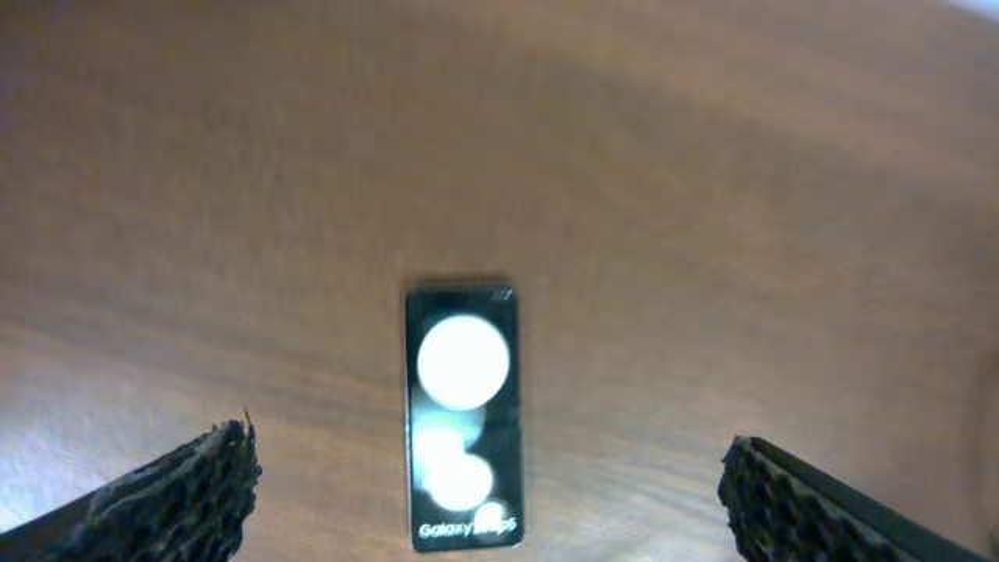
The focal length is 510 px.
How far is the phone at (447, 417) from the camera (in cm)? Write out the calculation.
Actual size: about 7.0 cm
Endpoints: (408, 419), (520, 415)
Apparent size = sqrt((520 - 408)^2 + (419 - 415)^2) = 112 px
Distance from the camera = focal length * actual size / apparent size = 510 * 7.0 / 112 = 31.9 cm
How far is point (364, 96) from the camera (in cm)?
32.1
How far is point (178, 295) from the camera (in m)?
0.30
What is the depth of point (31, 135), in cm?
29.9
